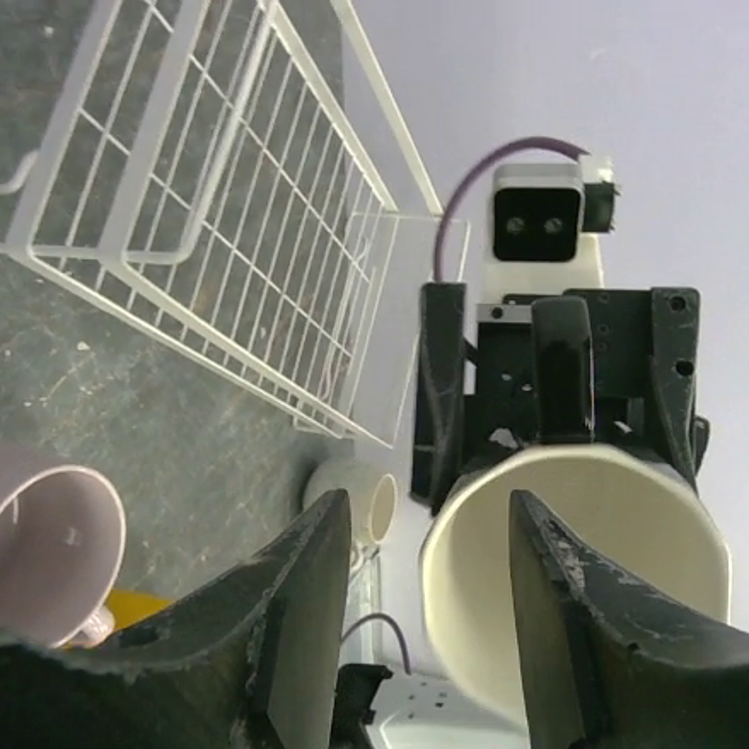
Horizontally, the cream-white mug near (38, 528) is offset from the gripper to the left.
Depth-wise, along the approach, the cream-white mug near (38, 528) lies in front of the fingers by 10 centimeters.
